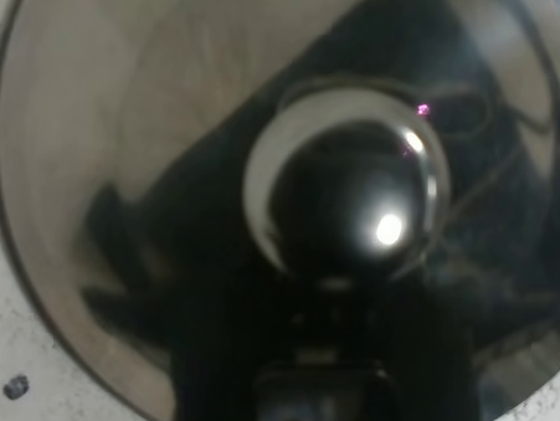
Between the point at (49, 405) and the point at (58, 374), what's the distance in centimetres? Reply in plain English. Around 1.0 cm, point to point.
Let me know the depth of the point at (19, 375). Give it in centimetres. Reply in plain English. Depth: 22.6 cm.
Give me the range from the camera to the point at (32, 327). Give it in centimetres. Reply in plain English. 22.4 cm.
How far are the point at (92, 411) and the point at (19, 375) from each other in centimetres? Reply in plain English. Around 2.4 cm, point to point.
